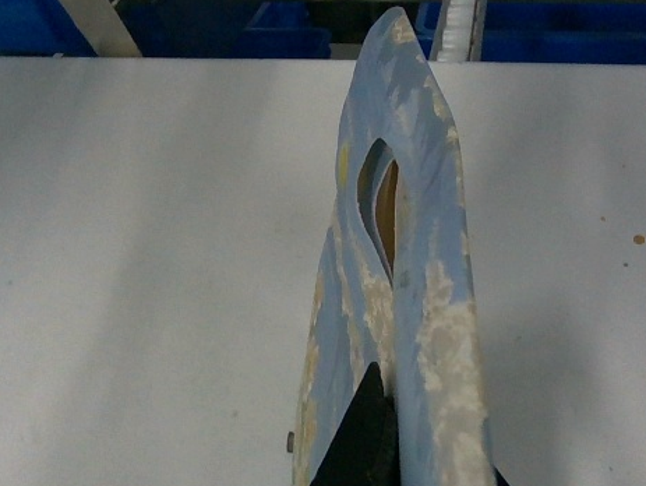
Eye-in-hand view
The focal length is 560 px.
Operator: What distance is pixel (271,176) from the camera at? Roughly is fine. Reply in plain English.
Robot: Seen from the camera, pixel (271,176) lies at a depth of 32 cm.
Operator: which one closer to camera, pixel (133,284) or pixel (242,479)? Reply in plain English.
Robot: Of pixel (242,479) and pixel (133,284), the one nearer the lens is pixel (242,479).
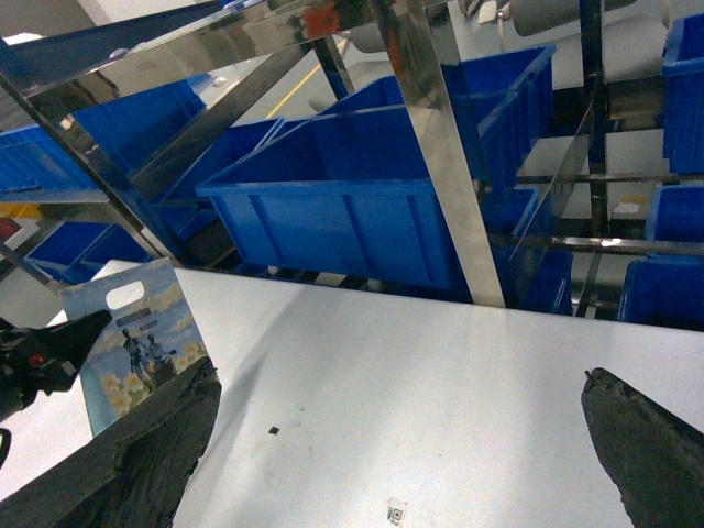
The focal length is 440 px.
Operator: What distance is pixel (158,475) from the camera at? Roughly is fine. Reply in plain English.
Robot: Seen from the camera, pixel (158,475) lies at a depth of 8 cm.
Operator: which one closer to camera, pixel (516,307) or pixel (144,237)? Reply in plain English.
Robot: Of pixel (144,237) and pixel (516,307), the one nearer the lens is pixel (516,307).
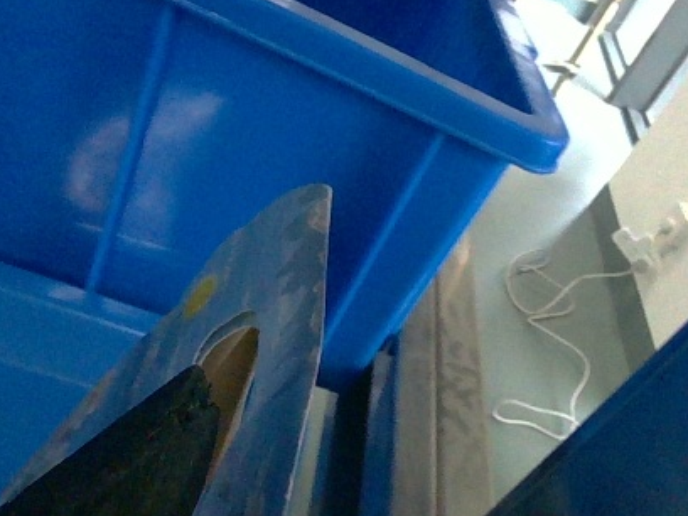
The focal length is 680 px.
Operator: What distance is pixel (641,434) from the camera at? Roughly is fine. Reply in plain English.
Robot: Seen from the camera, pixel (641,434) lies at a depth of 16 cm.
Operator: which one closer to camera, pixel (162,447) or pixel (454,393)? Reply in plain English.
Robot: Of pixel (454,393) and pixel (162,447), the one nearer the lens is pixel (162,447).
